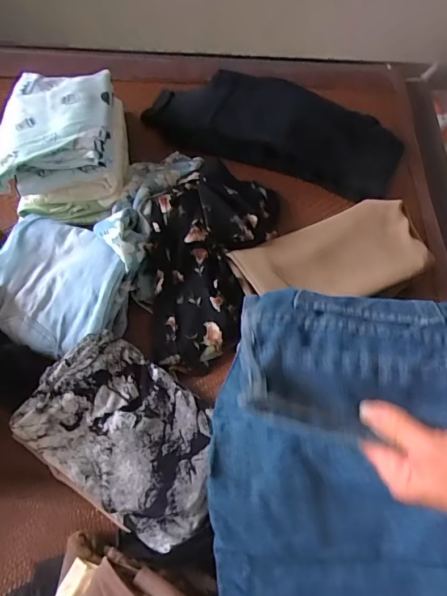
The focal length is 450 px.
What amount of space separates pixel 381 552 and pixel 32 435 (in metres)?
0.41

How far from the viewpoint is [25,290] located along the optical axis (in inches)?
24.95

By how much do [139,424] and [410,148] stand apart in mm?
696

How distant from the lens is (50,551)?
0.52 m

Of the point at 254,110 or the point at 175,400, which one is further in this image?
the point at 254,110

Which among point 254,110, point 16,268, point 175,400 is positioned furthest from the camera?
point 254,110

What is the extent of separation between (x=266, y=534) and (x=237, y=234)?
392mm

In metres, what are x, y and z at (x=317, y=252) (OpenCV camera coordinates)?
(0.142, -0.069, 0.673)

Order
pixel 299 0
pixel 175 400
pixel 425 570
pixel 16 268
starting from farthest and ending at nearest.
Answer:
pixel 299 0, pixel 16 268, pixel 175 400, pixel 425 570

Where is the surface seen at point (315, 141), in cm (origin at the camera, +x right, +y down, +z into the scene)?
(15.6, -26.8, 76.1)

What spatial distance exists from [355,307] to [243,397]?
15.4 cm

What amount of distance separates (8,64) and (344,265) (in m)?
0.84

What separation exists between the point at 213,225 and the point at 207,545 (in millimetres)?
413

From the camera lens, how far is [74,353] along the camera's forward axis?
565 mm

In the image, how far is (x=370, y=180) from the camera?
0.78m

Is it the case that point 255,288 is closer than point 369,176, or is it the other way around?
point 255,288

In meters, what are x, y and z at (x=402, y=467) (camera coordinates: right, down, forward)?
(0.124, 0.118, 0.313)

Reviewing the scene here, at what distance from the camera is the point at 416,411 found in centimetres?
33.9

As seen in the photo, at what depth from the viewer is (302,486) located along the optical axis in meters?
0.45

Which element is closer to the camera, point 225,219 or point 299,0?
point 225,219

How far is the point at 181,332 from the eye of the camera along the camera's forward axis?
63.9cm

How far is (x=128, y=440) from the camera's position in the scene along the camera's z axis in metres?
0.54

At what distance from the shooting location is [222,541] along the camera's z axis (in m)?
0.46
